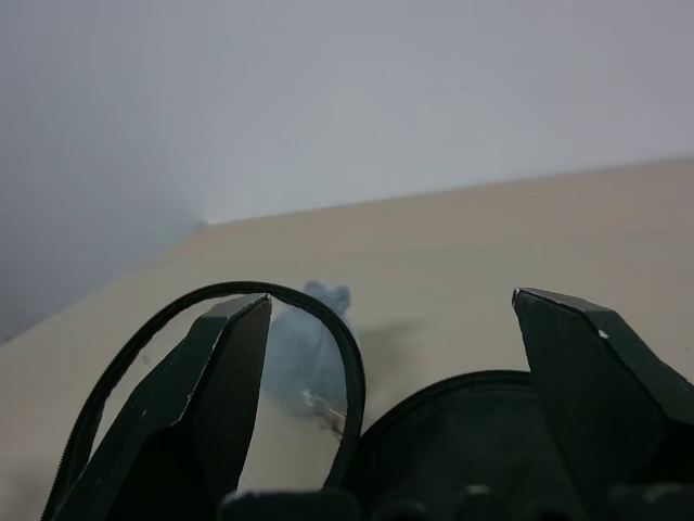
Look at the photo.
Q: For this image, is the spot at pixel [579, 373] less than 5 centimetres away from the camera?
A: No
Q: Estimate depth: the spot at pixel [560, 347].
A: ~8.1 centimetres
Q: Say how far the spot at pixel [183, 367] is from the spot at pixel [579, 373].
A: ~6.7 centimetres
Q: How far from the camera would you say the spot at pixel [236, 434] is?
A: ~7.5 centimetres
